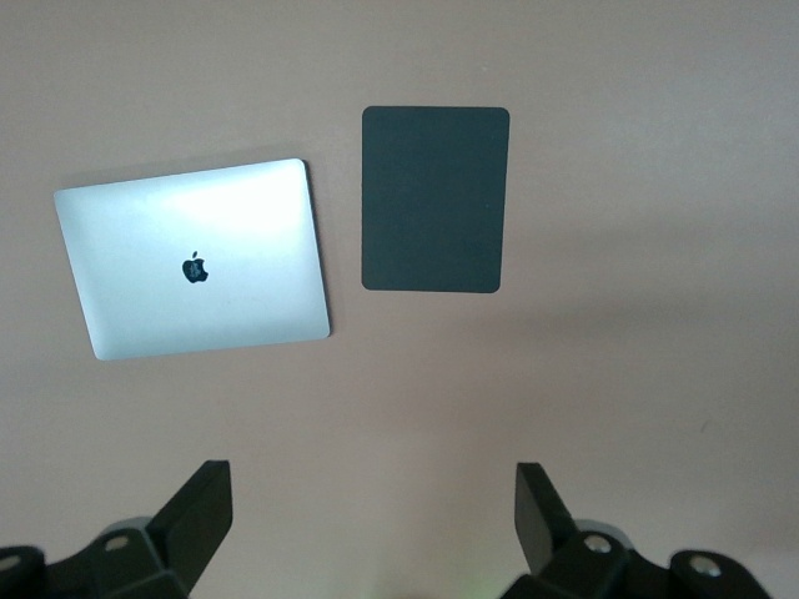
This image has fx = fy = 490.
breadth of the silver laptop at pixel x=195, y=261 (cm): 21
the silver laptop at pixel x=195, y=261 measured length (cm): 31
